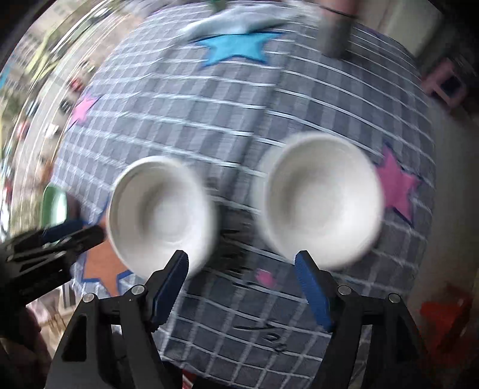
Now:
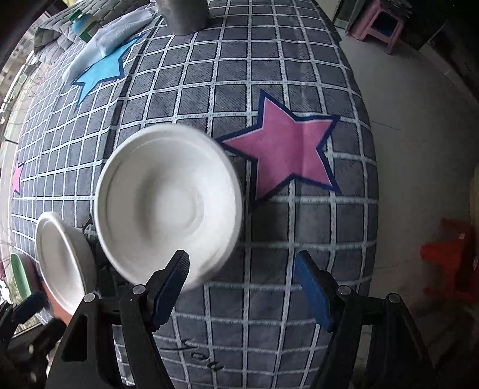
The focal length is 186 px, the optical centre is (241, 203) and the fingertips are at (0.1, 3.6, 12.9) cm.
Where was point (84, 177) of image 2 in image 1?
[214, 139]
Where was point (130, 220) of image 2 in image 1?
[277, 202]
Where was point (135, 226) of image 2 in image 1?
[279, 208]
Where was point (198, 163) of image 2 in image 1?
[349, 176]
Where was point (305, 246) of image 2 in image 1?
[386, 255]
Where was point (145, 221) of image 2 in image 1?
[288, 206]
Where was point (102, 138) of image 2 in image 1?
[249, 112]
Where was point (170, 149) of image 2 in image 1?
[330, 156]
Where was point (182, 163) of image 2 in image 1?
[332, 171]
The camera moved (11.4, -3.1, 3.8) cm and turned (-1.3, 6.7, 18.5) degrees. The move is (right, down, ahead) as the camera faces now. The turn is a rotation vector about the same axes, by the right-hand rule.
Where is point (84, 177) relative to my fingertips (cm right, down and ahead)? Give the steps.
In image 1: (214, 139)
Lens distortion: too large to triangulate
Depth ≈ 16.8 cm
Right of the camera ≈ -19.7 cm
Down from the camera ≈ -3.3 cm
Offset = (right, down, depth) - fingertips = (-19.7, -3.3, 16.8) - (0.1, 3.6, 12.9) = (-19.8, -6.9, 3.9) cm
Would closing now pinch that exact spot? no
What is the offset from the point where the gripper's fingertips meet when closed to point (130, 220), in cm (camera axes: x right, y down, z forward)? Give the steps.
In image 1: (277, 202)
Lens distortion: too large to triangulate
Depth ≈ 14.1 cm
Right of the camera ≈ -9.7 cm
Down from the camera ≈ 1.5 cm
Offset = (right, down, depth) - fingertips = (-9.7, 1.5, 14.1) - (0.1, 3.6, 12.9) = (-9.8, -2.1, 1.2) cm
Would closing now pinch that exact spot? no
